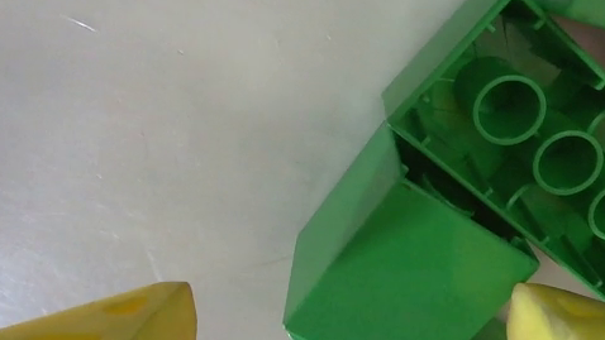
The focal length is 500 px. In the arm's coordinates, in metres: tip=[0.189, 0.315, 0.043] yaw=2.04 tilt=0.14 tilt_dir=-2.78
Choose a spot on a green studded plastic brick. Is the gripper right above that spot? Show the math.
Green studded plastic brick: at (499, 101)
Going straight down, the gripper lands at: (354, 307)
Gap right in the image ≈ 0.027 m
Gap up in the image ≈ 0.038 m
Image right, in the arm's axes = (cos(yaw), sin(yaw)) = (cos(2.04), sin(2.04)) = (-0.452, 0.892)
Image up, in the arm's axes = (-sin(yaw), cos(yaw)) = (-0.892, -0.452)
Move = gap right · image right + gap up · image up = 0.027 · (-0.452, 0.892) + 0.038 · (-0.892, -0.452) = (-0.046, 0.007) m
Target = tip + move = (0.189, 0.315) + (-0.046, 0.007) = (0.143, 0.322) m
Distance to move = √((-0.046)² + 0.007²) = 0.047 m
Lined up (within 0.02 m)? 0.047 ≥ 0.02, so no
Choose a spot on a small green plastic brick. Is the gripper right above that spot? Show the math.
Small green plastic brick: at (401, 274)
Going straight down, the gripper lands at: (354, 307)
Gap right in the image ≈ 0.009 m
Gap up in the image ≈ 0.010 m
Image right, in the arm's axes = (cos(yaw), sin(yaw)) = (cos(2.04), sin(2.04)) = (-0.452, 0.892)
Image up, in the arm's axes = (-sin(yaw), cos(yaw)) = (-0.892, -0.452)
Move = gap right · image right + gap up · image up = 0.009 · (-0.452, 0.892) + 0.010 · (-0.892, -0.452) = (-0.013, 0.004) m
Target = tip + move = (0.189, 0.315) + (-0.013, 0.004) = (0.176, 0.319) m
Distance to move = √((-0.013)² + 0.004²) = 0.014 m
Lined up (within 0.02 m)? 0.014 < 0.02, so yes
